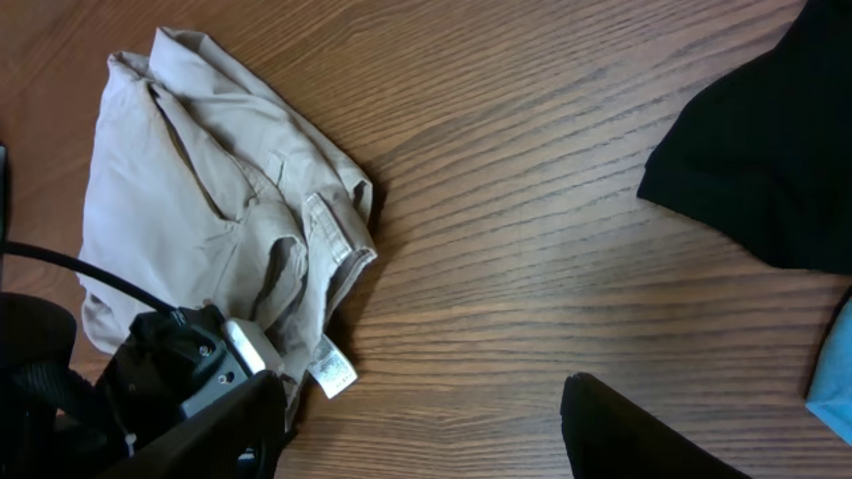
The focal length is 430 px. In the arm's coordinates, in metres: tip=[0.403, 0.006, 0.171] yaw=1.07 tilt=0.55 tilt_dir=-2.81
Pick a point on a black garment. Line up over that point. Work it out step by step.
Black garment: pixel (750, 165)
Going straight down, the gripper lands at: (548, 276)
Gap right in the image ≈ 0.095 m
Gap up in the image ≈ 0.062 m
Image right, in the arm's axes = (cos(yaw), sin(yaw)) = (cos(1.07), sin(1.07)) = (0.480, 0.877)
Image up, in the arm's axes = (-sin(yaw), cos(yaw)) = (-0.877, 0.480)
Move = gap right × image right + gap up × image up = 0.095 × (0.480, 0.877) + 0.062 × (-0.877, 0.480) = (-0.009, 0.113) m
New position = tip + move = (0.403, 0.006) + (-0.009, 0.113) = (0.394, 0.119) m
Length of the move = √((-0.009)² + 0.113²) = 0.113 m
Lined up before the move (within 0.02 m)? 0.113 ≥ 0.02, so no
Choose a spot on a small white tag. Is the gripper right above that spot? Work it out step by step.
Small white tag: pixel (329, 367)
Going straight down, the gripper lands at: (548, 276)
Gap right in the image ≈ -0.155 m
Gap up in the image ≈ -0.079 m
Image right, in the arm's axes = (cos(yaw), sin(yaw)) = (cos(1.07), sin(1.07)) = (0.480, 0.877)
Image up, in the arm's axes = (-sin(yaw), cos(yaw)) = (-0.877, 0.480)
Move = gap right × image right + gap up × image up = -0.155 × (0.480, 0.877) + (-0.079) × (-0.877, 0.480) = (-0.005, -0.174) m
New position = tip + move = (0.403, 0.006) + (-0.005, -0.174) = (0.398, -0.168) m
Length of the move = √((-0.005)² + (-0.174)²) = 0.174 m
Lined up (within 0.02 m)? 0.174 ≥ 0.02, so no
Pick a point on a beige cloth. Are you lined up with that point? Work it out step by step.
Beige cloth: pixel (229, 198)
Going straight down, the gripper lands at: (548, 276)
Gap right in the image ≈ -0.219 m
Gap up in the image ≈ 0.046 m
Image right, in the arm's axes = (cos(yaw), sin(yaw)) = (cos(1.07), sin(1.07)) = (0.480, 0.877)
Image up, in the arm's axes = (-sin(yaw), cos(yaw)) = (-0.877, 0.480)
Move = gap right × image right + gap up × image up = -0.219 × (0.480, 0.877) + 0.046 × (-0.877, 0.480) = (-0.145, -0.170) m
New position = tip + move = (0.403, 0.006) + (-0.145, -0.170) = (0.258, -0.164) m
Length of the move = √((-0.145)² + (-0.170)²) = 0.223 m
Lined up (within 0.02 m)? 0.223 ≥ 0.02, so no
